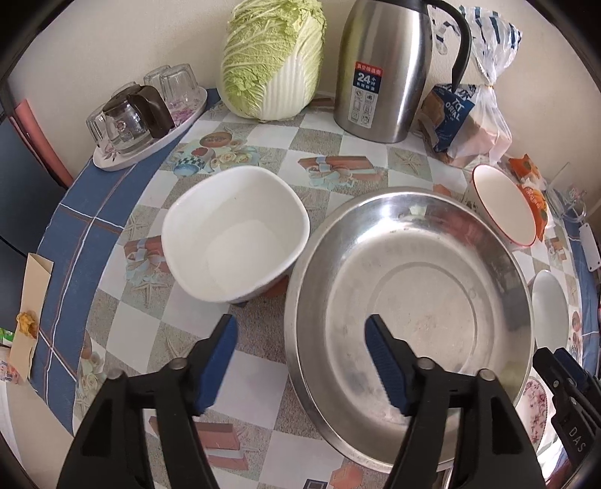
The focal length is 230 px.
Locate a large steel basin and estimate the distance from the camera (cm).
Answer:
(413, 286), 17.9 cm

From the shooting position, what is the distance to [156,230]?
23.2 centimetres

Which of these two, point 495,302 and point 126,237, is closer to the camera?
point 495,302

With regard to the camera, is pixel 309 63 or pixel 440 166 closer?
pixel 309 63

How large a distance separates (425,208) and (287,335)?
0.166 metres

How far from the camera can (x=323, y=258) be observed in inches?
6.52

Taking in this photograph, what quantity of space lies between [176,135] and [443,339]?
0.446 meters

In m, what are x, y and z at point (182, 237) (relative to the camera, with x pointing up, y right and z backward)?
(0.017, -0.097, -0.173)

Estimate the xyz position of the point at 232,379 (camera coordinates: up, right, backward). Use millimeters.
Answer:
(-103, -57, -172)

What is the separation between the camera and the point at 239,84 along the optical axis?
220 millimetres

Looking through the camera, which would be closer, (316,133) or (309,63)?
(309,63)

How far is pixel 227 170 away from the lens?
0.602 feet

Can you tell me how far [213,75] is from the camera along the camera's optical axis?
0.354m

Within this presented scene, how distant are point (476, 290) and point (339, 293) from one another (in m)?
0.142

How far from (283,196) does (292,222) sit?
24 mm

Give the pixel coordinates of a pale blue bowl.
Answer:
(550, 305)

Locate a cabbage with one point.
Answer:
(274, 56)

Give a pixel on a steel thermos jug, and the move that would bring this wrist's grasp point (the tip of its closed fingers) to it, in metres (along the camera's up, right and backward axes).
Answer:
[383, 68], offset (0.260, 0.100, -0.060)

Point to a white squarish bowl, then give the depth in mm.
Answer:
[233, 233], 226 mm

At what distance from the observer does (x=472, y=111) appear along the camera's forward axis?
7.40 inches

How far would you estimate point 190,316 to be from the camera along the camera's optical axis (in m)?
0.194

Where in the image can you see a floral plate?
[533, 399]

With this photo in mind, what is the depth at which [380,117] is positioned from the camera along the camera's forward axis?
256 mm
